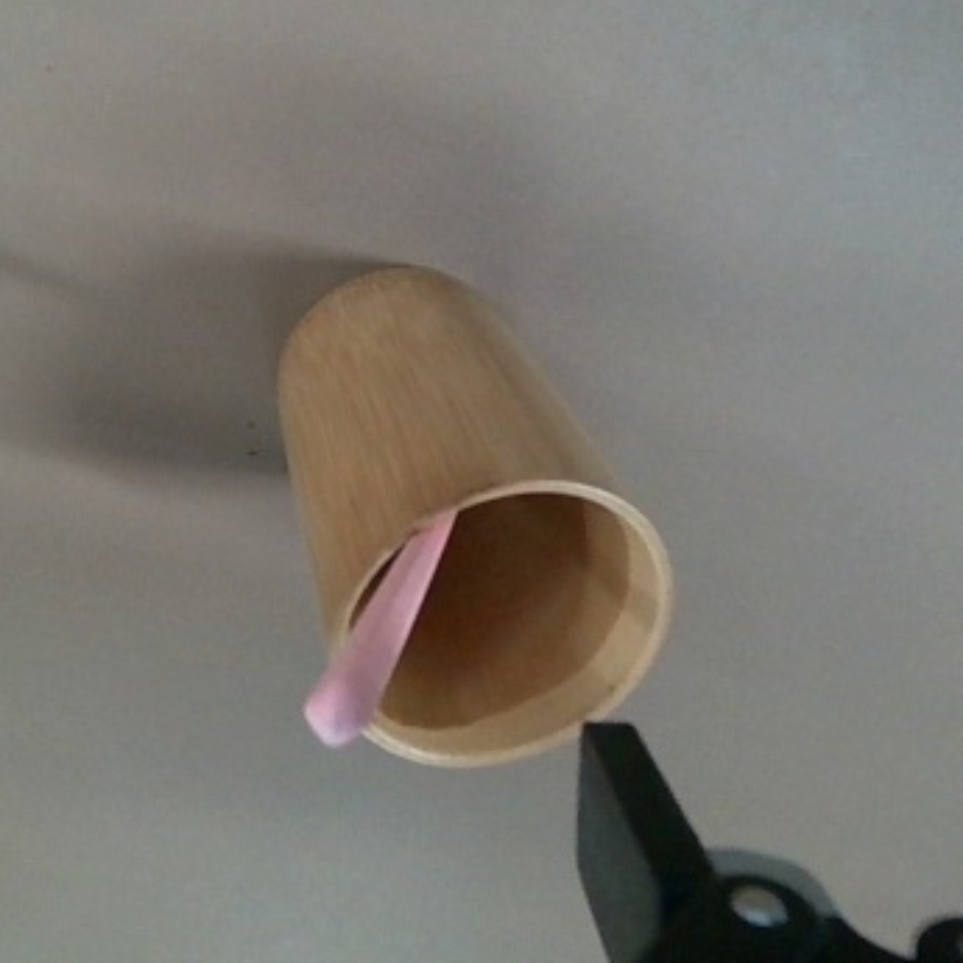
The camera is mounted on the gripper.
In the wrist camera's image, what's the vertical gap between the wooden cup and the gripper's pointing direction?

1.1 inches up

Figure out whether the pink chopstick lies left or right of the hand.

Right

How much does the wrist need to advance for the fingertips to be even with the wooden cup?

3.9 inches

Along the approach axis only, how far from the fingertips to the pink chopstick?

2.6 inches

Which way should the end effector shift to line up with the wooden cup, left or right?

Right

